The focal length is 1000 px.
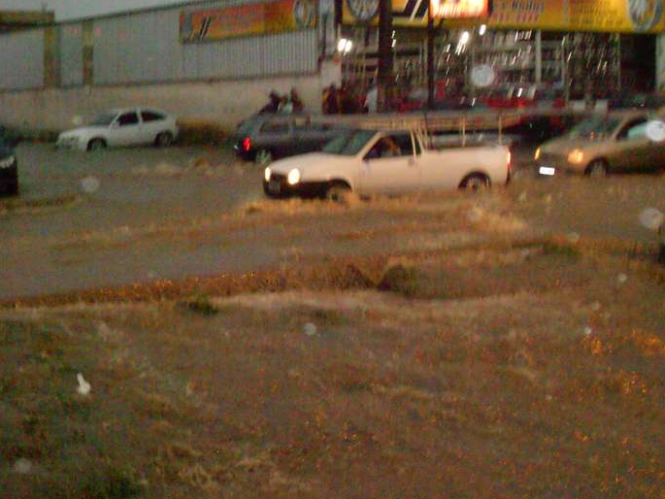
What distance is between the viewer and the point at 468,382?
748cm

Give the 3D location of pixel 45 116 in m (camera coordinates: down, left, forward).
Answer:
(-6.81, 14.77, 51.71)

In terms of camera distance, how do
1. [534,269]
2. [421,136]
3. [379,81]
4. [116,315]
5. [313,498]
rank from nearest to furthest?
[313,498], [116,315], [534,269], [421,136], [379,81]

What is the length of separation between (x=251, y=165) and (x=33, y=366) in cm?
1937

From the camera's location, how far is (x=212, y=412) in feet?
21.9

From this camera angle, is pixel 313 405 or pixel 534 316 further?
pixel 534 316

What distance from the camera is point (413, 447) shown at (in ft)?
20.2

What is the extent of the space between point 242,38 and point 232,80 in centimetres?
170

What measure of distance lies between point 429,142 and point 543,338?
9.76 metres

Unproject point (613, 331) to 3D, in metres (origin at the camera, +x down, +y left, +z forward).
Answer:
(0.74, -2.52, 8.98)

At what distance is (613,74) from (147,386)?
135ft

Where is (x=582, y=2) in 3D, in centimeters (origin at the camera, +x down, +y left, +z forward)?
(-1038, -1052, 4195)

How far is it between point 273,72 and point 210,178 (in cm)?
1525

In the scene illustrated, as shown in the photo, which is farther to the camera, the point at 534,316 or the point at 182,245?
the point at 182,245

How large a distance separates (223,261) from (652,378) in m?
5.64

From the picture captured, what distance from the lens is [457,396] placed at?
23.5 ft

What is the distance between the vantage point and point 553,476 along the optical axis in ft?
18.8

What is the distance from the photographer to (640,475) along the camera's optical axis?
19.0ft

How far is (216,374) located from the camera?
7.54 meters

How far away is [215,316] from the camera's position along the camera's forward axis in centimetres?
939

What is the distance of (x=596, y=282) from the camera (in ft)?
35.9

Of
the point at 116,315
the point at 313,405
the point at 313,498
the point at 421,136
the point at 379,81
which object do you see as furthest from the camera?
the point at 379,81

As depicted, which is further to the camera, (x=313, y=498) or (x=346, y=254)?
(x=346, y=254)
